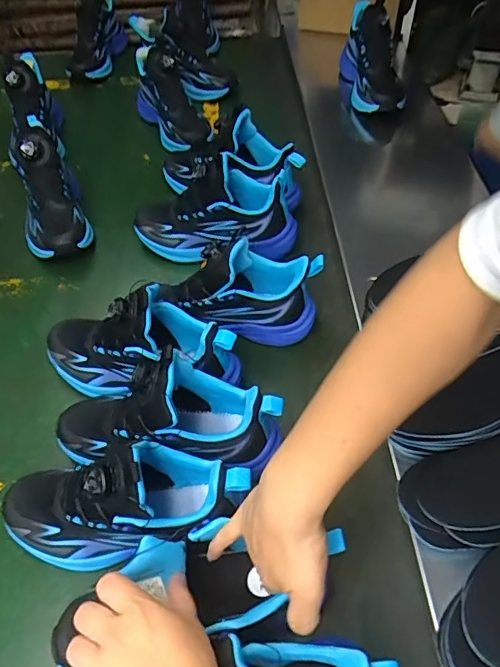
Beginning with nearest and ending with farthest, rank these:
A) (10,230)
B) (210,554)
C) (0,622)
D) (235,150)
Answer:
(210,554) < (0,622) < (235,150) < (10,230)

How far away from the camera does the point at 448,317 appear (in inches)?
10.93

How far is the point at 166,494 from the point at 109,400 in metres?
0.11

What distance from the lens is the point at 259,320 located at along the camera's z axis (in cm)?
58.4

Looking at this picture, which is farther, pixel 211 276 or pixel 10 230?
pixel 10 230

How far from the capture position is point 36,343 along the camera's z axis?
0.64 m

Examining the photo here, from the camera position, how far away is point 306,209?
74.6cm

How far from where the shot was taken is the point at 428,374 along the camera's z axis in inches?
11.53

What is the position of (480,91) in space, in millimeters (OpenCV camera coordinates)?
(524, -548, 1148)

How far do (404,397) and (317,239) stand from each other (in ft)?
1.53

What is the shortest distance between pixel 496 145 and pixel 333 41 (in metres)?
0.49

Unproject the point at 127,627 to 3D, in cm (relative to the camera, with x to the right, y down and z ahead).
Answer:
(-7.4, 17.9, 30.6)

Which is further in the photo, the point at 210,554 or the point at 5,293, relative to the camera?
the point at 5,293

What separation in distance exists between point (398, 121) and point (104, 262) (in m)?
0.54

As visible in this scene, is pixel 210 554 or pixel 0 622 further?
pixel 0 622

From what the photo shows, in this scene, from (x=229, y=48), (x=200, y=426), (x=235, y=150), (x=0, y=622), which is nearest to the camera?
(x=0, y=622)

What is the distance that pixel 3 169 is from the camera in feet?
2.83

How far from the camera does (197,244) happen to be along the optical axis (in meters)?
0.69

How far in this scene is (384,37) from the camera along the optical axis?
806 mm

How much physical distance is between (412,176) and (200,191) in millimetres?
965

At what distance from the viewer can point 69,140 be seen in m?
1.03

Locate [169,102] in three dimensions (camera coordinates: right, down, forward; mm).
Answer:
(-132, -380, 831)

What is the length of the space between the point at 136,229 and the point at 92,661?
0.53 metres
